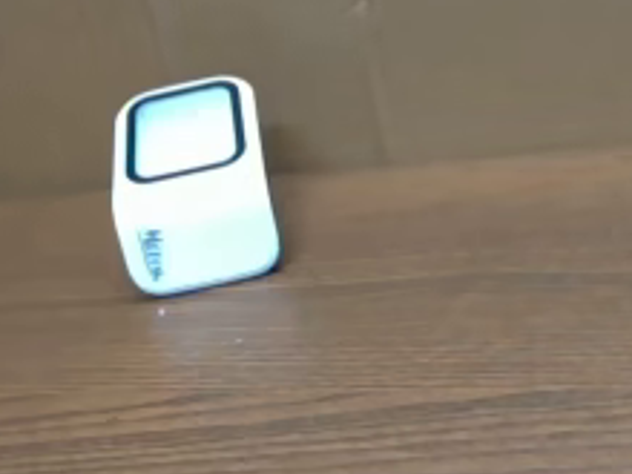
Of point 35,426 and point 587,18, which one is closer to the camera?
point 35,426

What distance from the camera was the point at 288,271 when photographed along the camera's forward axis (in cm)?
54.4

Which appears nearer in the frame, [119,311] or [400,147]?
[119,311]

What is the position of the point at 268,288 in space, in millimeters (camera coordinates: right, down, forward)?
(-26, 29, 532)

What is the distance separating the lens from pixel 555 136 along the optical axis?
0.612 m

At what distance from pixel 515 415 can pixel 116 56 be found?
0.419m

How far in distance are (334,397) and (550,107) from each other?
0.905 feet

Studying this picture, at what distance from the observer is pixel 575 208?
0.540 meters

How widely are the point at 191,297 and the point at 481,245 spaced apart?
0.551ft

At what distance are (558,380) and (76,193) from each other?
1.468 ft

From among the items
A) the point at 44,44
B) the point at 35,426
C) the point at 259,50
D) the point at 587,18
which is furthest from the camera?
the point at 44,44

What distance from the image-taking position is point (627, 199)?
0.534 meters

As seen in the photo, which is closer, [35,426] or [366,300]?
[35,426]

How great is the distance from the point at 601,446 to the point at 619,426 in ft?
0.045

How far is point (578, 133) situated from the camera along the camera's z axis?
0.606m

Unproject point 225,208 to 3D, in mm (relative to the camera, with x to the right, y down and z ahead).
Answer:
(-50, -16, 521)

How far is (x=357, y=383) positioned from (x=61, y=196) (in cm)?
38.0

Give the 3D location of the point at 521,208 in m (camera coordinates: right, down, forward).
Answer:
(0.123, -0.017, 0.554)

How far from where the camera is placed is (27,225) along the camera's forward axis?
0.689 m

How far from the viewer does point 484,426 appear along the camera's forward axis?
1.274ft

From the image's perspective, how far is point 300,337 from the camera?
1.570 feet

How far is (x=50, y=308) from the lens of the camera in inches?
22.16

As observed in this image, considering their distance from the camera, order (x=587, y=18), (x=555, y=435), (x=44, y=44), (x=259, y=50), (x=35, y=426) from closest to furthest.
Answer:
(x=555, y=435) < (x=35, y=426) < (x=587, y=18) < (x=259, y=50) < (x=44, y=44)
